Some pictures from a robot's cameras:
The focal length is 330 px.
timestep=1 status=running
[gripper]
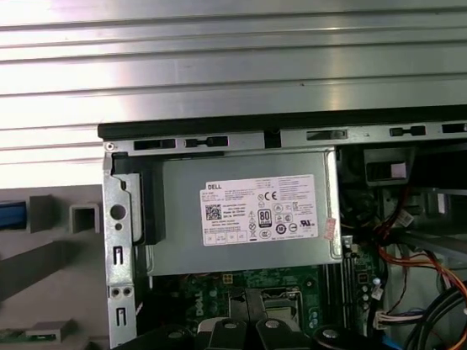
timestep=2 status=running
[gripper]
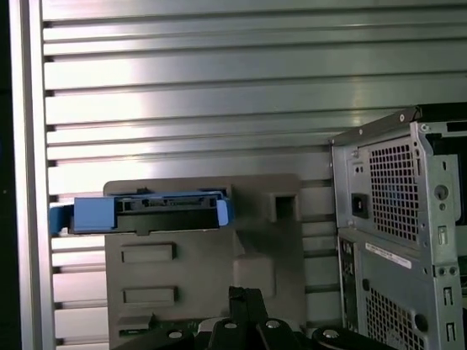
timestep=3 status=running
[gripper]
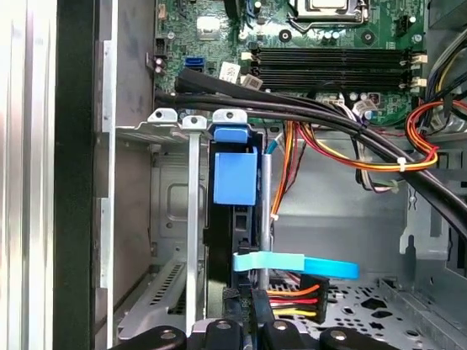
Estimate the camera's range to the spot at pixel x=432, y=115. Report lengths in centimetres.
28.1
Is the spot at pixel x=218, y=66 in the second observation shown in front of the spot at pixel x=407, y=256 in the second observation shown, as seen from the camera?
no
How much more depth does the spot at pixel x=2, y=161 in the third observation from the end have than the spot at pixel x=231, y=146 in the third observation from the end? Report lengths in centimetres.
15.7
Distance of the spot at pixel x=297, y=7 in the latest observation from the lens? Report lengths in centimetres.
29.7
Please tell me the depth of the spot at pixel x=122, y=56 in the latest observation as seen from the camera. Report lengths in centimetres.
22.2
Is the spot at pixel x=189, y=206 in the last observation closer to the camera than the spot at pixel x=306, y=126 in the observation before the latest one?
yes
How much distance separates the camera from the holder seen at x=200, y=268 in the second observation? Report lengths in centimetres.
36.5
